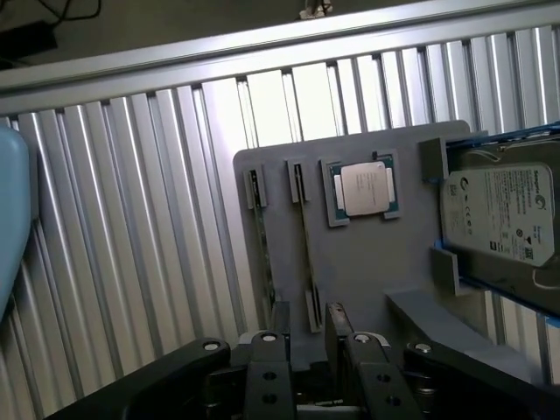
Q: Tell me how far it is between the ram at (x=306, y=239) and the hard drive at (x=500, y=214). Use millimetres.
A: roughly 143 mm
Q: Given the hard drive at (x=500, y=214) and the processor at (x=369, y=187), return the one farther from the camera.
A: the processor
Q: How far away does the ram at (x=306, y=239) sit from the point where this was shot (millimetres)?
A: roughly 296 mm
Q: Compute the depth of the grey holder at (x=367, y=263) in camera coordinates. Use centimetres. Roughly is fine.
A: roughly 31 cm
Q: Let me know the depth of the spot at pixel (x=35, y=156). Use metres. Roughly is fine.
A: roughly 0.29 m
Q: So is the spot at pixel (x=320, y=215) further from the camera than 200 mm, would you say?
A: yes
